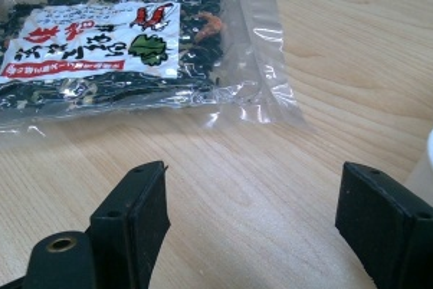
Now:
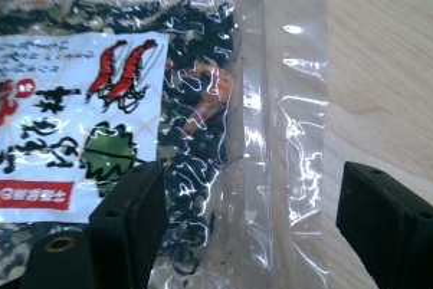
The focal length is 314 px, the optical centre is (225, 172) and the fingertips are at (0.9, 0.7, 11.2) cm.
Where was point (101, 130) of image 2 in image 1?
[141, 37]
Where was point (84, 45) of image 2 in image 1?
[125, 6]
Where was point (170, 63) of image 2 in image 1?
[183, 12]
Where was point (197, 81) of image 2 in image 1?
[201, 19]
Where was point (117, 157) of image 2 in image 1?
[153, 48]
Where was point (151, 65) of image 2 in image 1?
[171, 12]
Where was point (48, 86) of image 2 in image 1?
[103, 24]
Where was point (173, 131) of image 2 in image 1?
[188, 38]
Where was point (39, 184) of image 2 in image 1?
[101, 62]
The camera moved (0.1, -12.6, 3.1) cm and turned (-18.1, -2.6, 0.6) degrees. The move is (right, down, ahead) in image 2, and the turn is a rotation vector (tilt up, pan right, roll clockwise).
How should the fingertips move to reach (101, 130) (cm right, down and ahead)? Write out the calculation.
Same point in image 1: (141, 37)
Lens distortion: small
Without the rotation = (141, 37) rotated by (18.1, 2.6, -0.6) degrees = (137, -100)
Shift in y = -100 - 130 = -230 px
Pixels from centre = -100 - 172 = -272 px
Depth = (focal length × move down - pixels from centre × move ahead) / shift = (314 × (-12.6) - (-272) × 3.1) / (-230) = (-3956.4 - (-843.2)) / (-230) = -3113.2 / (-230) = 13.5 cm
Right of the camera = (x - centre x) × depth / focal length = (101 - 225) × 13.5 / 314 = -5.3 cm
Down from the camera = (y - centre y) × depth / focal length = (130 - 172) × 13.5 / 314 = -1.8 cm
From the fingertips = (right, down, depth) - fingertips = (-5.3, -1.8, 13.5) - (0.9, 0.7, 11.2) = (-6.2, -2.5, 2.3) cm
Between the fingers? no
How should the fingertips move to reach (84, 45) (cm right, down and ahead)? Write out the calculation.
Same point in image 1: (125, 6)
Lens distortion: small
Without the rotation = (125, 6) rotated by (18.1, 2.6, -0.6) degrees = (113, -147)
Shift in y = -147 - 45 = -192 px
Pixels from centre = -147 - 172 = -319 px
Depth = (focal length × move down - pixels from centre × move ahead) / shift = (314 × (-12.6) - (-319) × 3.1) / (-192) = (-3956.4 - (-988.9)) / (-192) = -2967.5 / (-192) = 15.5 cm
Right of the camera = (x - centre x) × depth / focal length = (84 - 225) × 15.5 / 314 = -7.0 cm
Down from the camera = (y - centre y) × depth / focal length = (45 - 172) × 15.5 / 314 = -6.3 cm
From the fingertips = (right, down, depth) - fingertips = (-7.0, -6.3, 15.5) - (0.9, 0.7, 11.2) = (-7.9, -7.0, 4.3) cm
Between the fingers? no
